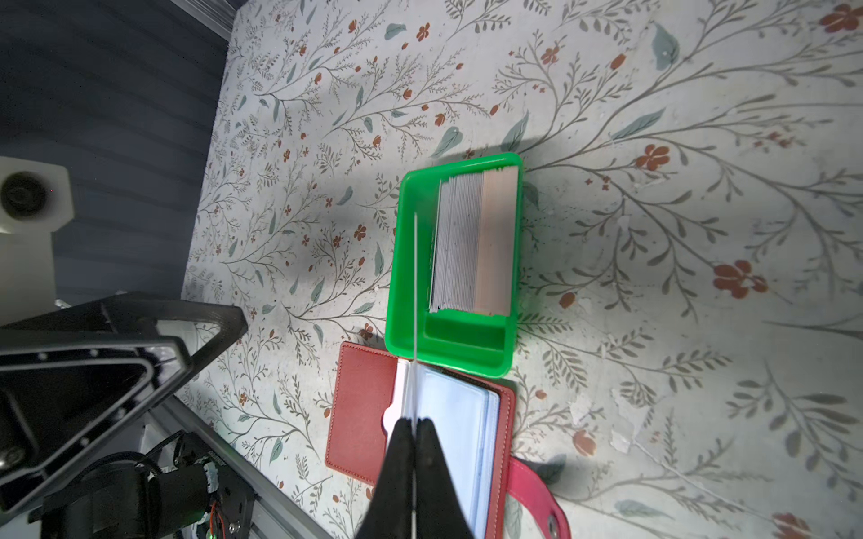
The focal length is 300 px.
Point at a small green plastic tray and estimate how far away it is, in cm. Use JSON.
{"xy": [463, 341], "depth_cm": 23.3}
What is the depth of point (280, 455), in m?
0.337
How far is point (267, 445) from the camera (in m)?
0.354
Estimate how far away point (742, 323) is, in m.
0.150
